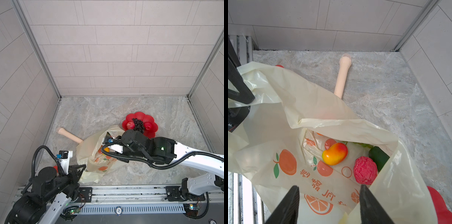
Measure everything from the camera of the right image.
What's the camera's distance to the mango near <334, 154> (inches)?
About 13.5in.

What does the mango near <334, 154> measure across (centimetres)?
I'd say 4.8cm.

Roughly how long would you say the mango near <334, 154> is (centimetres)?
Around 7.4cm long.

